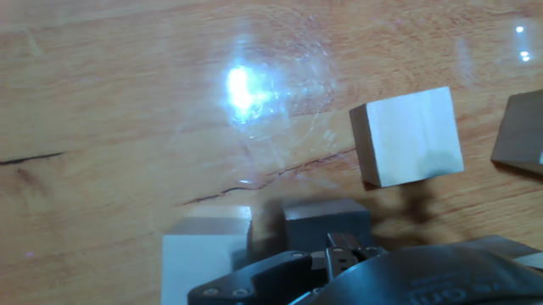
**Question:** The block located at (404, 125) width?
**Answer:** roughly 7.5 cm

